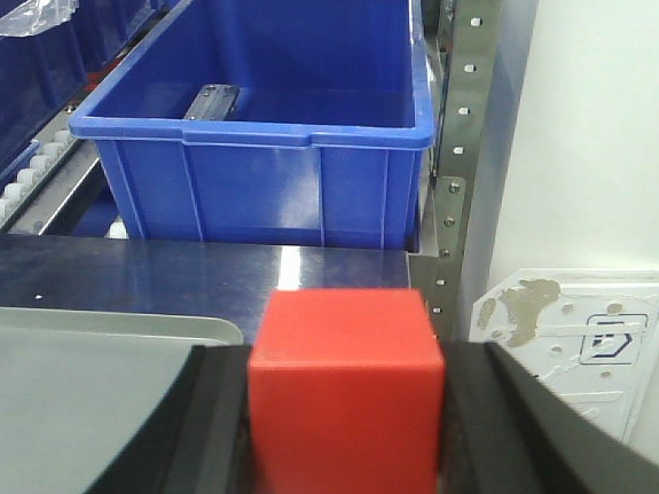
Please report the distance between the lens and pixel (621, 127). The depth of pixel (621, 127) is 0.729 meters.
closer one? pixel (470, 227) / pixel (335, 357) When pixel (470, 227) and pixel (335, 357) are compared by distance to the camera, the closer is pixel (335, 357).
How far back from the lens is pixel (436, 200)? The estimated depth of pixel (436, 200) from the camera is 0.712 meters.
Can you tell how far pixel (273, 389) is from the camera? From the viewpoint of this photo, pixel (273, 389) is 0.092 meters away.
